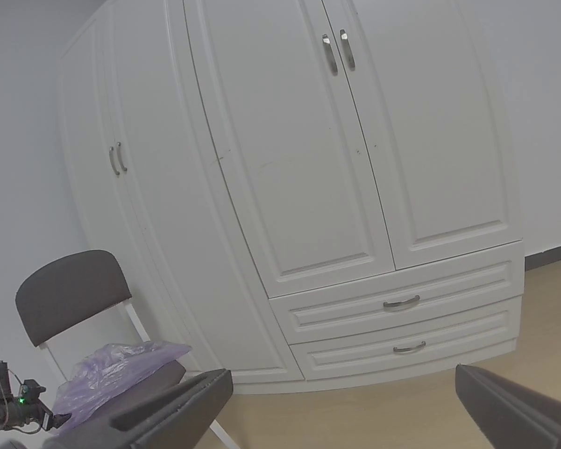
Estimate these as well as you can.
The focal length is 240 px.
[INFO] camera-nearest of the spot at (511, 439) and the spot at (208, 379): the spot at (511, 439)
[INFO] the spot at (302, 39) / the spot at (210, 394) distance: 733 millimeters
[INFO] deeper of the spot at (210, 394) and the spot at (266, 231): the spot at (266, 231)
[INFO] estimated depth of the spot at (302, 39): 563 millimeters
[INFO] depth of the spot at (315, 182): 631 millimeters
[INFO] the spot at (366, 238) z-depth: 618 millimeters
